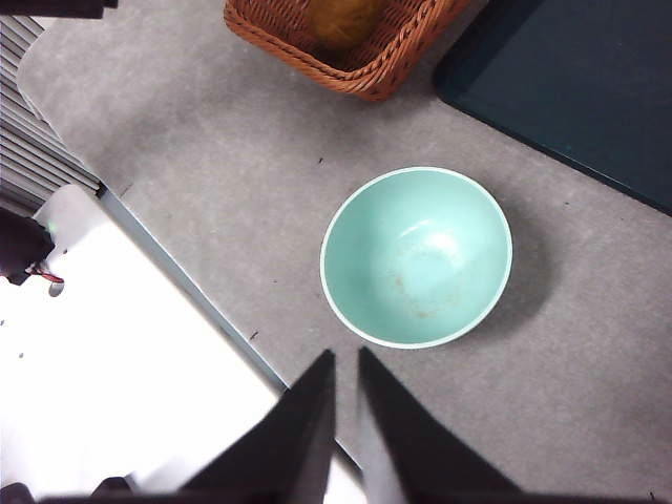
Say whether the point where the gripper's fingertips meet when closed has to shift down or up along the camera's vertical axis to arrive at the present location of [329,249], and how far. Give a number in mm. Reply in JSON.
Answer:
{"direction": "up", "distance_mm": 30}

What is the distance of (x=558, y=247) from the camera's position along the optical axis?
1.045ft

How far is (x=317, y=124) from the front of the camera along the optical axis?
1.391ft

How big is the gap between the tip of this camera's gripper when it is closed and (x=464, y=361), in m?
0.212

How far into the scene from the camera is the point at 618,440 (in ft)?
0.887

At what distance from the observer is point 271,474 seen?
70 mm

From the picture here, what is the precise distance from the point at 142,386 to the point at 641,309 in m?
0.368

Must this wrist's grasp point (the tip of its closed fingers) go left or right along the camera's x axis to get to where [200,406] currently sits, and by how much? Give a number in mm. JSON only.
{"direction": "left", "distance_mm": 112}

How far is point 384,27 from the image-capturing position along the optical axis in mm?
422

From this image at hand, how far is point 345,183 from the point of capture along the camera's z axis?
0.393m

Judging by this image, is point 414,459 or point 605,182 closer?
point 414,459

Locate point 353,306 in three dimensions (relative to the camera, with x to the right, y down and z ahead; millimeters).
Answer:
(6, 37, 312)

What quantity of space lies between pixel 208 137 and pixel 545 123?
0.304 metres

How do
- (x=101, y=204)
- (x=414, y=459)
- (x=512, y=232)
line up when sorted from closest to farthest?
(x=414, y=459) < (x=512, y=232) < (x=101, y=204)

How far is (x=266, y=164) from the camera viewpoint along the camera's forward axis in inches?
16.85

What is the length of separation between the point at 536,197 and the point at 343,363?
0.593ft

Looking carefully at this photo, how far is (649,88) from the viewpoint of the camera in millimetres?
329

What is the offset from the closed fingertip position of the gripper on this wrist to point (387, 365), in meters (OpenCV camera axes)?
(0.030, 0.051, 0.209)

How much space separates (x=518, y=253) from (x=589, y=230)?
0.153 feet

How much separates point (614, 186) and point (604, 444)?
0.535 feet

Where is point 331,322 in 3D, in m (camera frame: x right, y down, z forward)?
(-0.010, 0.055, 0.356)

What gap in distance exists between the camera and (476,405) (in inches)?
11.91

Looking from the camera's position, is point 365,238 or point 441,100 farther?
point 441,100

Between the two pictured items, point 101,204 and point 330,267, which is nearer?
point 330,267

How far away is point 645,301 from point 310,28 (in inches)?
13.09

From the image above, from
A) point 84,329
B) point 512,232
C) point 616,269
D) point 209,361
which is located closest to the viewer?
point 616,269

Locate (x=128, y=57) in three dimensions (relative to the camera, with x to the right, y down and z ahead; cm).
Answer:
(-25.0, -22.4, 55.1)
